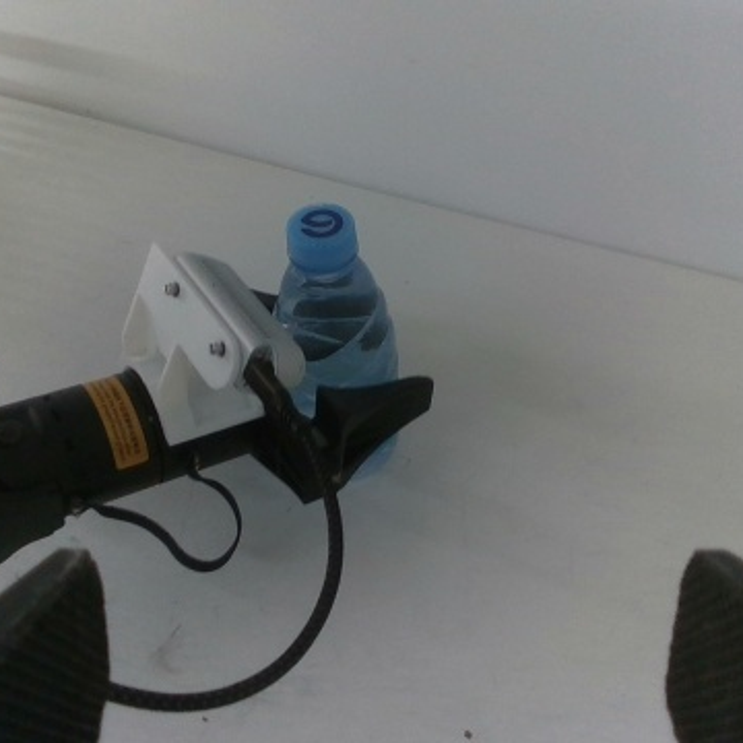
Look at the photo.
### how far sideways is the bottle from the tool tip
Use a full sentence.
To line the gripper up with the bottle, it needs to move 0.8 cm to the left.

